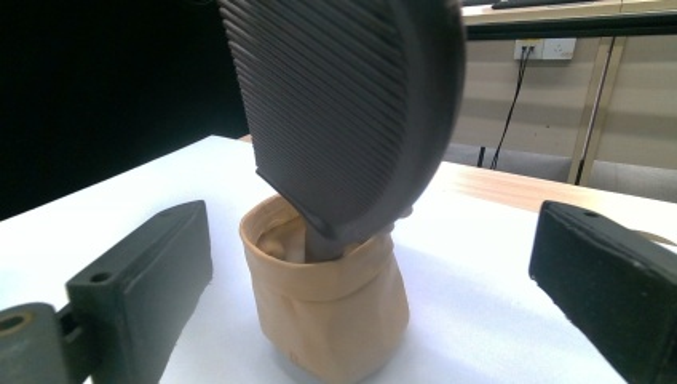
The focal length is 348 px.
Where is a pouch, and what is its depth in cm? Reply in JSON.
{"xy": [326, 312], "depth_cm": 15.2}
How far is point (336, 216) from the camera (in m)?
0.11
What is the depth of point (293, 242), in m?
0.21
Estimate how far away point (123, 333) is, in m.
0.06
